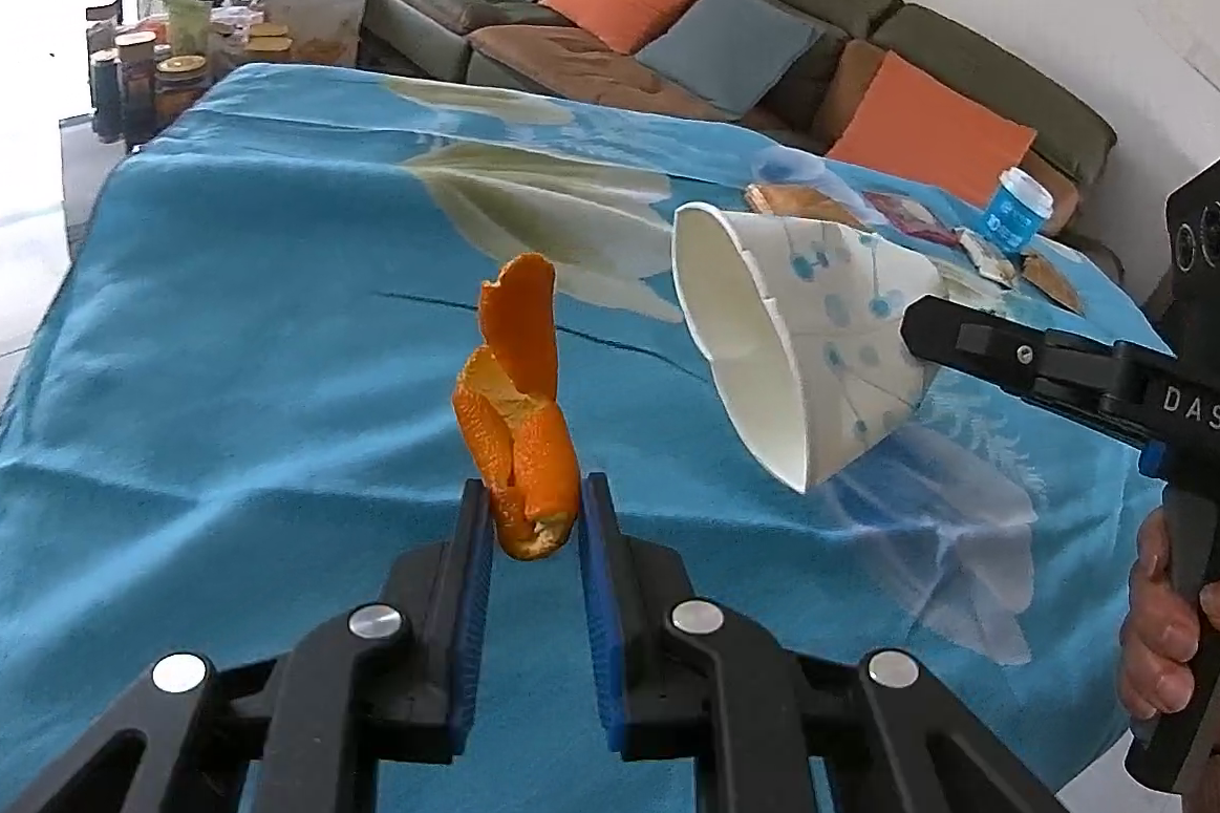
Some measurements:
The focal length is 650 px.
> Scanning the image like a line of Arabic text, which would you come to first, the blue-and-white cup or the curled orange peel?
The blue-and-white cup
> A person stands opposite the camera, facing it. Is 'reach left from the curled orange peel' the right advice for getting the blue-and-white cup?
Yes
